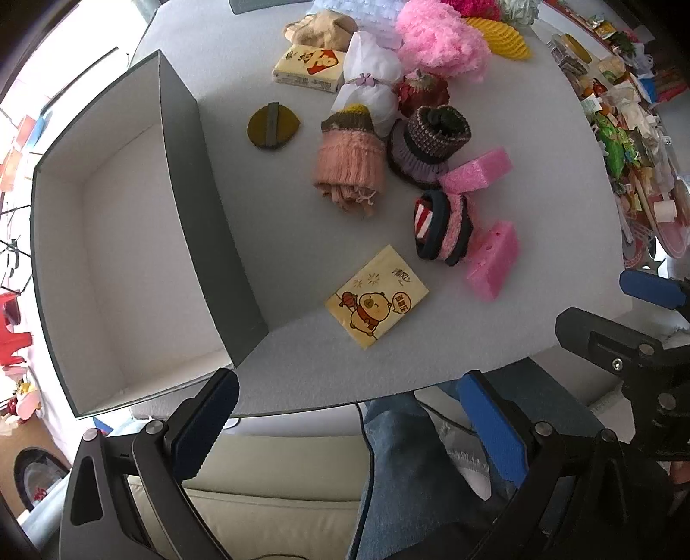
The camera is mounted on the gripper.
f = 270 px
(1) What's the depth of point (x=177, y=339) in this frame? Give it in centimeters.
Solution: 22.0
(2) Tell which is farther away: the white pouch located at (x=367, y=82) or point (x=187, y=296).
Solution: point (x=187, y=296)
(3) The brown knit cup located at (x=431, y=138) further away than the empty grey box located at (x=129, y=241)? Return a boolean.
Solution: false
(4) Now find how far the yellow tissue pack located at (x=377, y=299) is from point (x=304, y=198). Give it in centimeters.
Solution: 10.9
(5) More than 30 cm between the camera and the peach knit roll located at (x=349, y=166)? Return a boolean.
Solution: false
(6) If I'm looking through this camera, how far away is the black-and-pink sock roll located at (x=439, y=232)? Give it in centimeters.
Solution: 19.0
